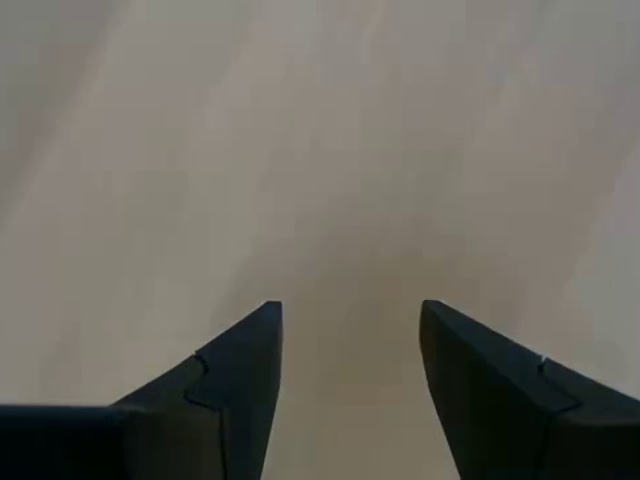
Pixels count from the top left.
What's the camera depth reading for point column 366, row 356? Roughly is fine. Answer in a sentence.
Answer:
It's roughly 16 centimeters from the lens.
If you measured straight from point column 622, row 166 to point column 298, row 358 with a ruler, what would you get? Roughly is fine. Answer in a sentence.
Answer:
I get 14 centimeters.
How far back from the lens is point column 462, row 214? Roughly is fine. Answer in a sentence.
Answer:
It's about 16 centimeters away.
